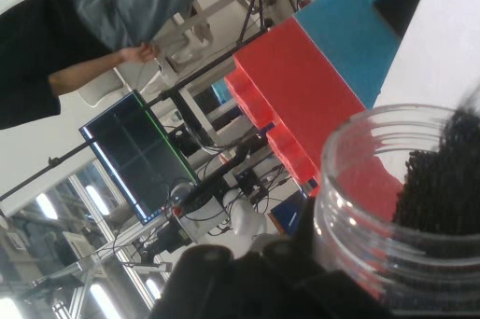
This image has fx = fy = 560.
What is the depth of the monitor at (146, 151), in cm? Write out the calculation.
Real size: about 27.3 cm
Opposite edges: (111, 176), (168, 137)
Apparent size = sqrt((168 - 111)^2 + (176 - 137)^2) = 69 px
Distance from the camera = focal length * real size / apparent size = 560 * 27.3 / 69 = 221.6 cm
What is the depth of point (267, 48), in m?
1.071
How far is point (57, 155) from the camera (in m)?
2.681
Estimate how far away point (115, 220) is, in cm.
334.9
